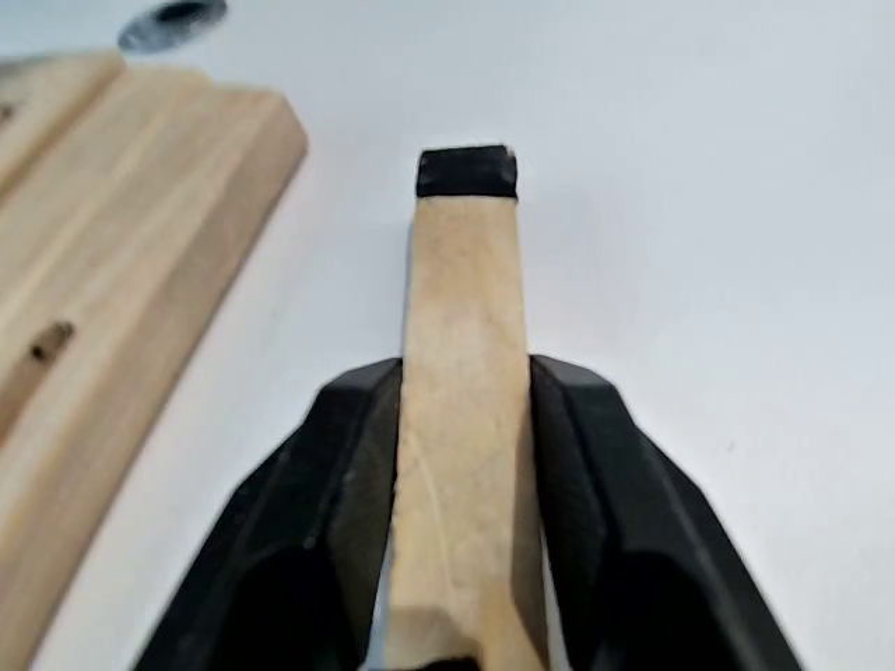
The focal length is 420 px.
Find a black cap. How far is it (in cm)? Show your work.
Location: (467, 174)
Edges: (419, 170), (516, 172)
Apparent size = √((516 − 419)² + (172 − 170)²) = 97 px
Physical size ≈ 2.7 cm
Distance from the camera = focal length × physical size ÷ apparent size = 420 × 2.7 ÷ 97 = 11.7 cm
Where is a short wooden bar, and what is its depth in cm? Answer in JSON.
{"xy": [462, 281], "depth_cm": 10.3}
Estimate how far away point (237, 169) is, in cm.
12.8
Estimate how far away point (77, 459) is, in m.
0.09
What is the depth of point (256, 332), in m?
0.12
